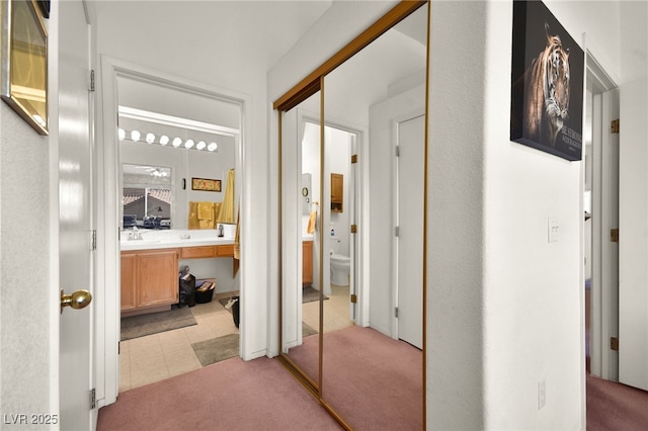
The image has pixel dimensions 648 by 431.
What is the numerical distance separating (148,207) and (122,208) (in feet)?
0.86

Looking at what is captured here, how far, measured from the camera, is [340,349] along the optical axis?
203 cm

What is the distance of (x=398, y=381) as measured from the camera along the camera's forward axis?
1630mm

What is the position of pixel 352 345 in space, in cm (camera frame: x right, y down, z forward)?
(20, 90, 196)

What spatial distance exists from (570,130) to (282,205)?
6.00 feet

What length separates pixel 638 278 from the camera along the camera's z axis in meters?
1.90

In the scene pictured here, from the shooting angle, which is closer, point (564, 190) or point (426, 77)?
point (426, 77)

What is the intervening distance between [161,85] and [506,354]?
2.53 m

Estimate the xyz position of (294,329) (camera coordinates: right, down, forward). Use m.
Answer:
(-0.26, 0.97, 2.42)

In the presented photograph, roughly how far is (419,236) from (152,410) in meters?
1.90

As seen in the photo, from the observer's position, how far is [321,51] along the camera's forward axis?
180 centimetres

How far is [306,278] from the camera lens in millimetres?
2375

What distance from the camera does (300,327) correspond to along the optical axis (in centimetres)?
243

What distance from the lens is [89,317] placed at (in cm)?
131

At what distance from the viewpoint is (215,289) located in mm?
3877

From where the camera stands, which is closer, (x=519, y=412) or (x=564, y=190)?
(x=519, y=412)

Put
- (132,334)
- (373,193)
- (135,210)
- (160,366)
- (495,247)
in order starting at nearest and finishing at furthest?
(495,247)
(373,193)
(160,366)
(132,334)
(135,210)

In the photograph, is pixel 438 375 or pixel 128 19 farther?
pixel 128 19

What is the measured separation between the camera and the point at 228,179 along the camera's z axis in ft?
12.8

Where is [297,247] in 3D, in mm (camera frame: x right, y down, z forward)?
(-224, 267, 2363)

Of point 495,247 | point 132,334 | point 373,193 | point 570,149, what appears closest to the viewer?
point 495,247

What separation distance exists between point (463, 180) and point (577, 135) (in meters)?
0.89

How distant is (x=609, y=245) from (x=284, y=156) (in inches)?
99.4
